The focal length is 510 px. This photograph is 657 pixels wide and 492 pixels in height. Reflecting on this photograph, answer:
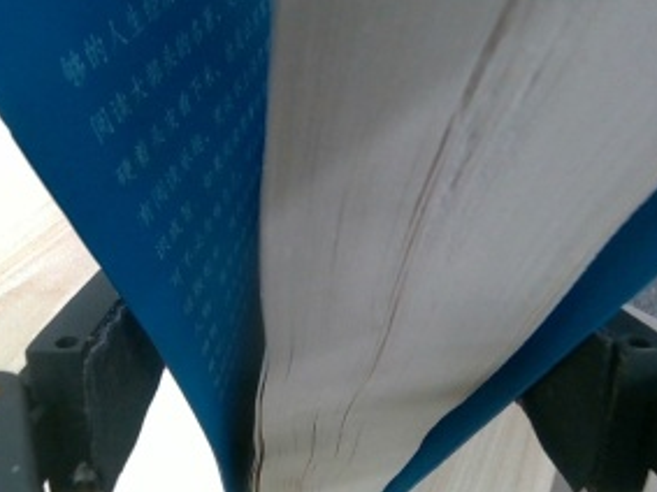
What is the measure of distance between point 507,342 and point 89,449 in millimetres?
61

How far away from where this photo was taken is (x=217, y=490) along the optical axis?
0.206m

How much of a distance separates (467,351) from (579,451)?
23mm

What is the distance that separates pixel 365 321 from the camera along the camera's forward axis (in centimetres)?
7.0

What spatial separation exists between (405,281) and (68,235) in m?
0.253

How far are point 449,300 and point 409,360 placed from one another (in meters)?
0.014

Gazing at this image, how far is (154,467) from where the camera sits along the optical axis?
20.5cm

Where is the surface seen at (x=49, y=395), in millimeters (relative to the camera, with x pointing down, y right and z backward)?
(20, -38, -64)

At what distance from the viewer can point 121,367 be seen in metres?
0.074

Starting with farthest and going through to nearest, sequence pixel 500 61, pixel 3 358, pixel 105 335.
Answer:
pixel 3 358 > pixel 105 335 > pixel 500 61

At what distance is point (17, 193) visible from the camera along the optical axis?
275 millimetres

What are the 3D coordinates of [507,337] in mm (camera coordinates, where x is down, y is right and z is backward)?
(13, 25, -75)

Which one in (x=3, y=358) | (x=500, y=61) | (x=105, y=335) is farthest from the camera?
(x=3, y=358)

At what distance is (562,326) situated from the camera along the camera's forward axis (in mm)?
74

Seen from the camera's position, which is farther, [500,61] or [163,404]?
[163,404]

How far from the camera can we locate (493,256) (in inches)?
2.49

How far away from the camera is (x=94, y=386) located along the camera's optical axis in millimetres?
66

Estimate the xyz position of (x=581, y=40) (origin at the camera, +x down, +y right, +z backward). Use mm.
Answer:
(-18, 22, -47)

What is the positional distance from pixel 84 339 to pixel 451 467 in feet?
0.677

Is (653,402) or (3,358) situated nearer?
(653,402)

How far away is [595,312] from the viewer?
70 millimetres

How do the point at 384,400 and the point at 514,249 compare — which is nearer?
the point at 514,249
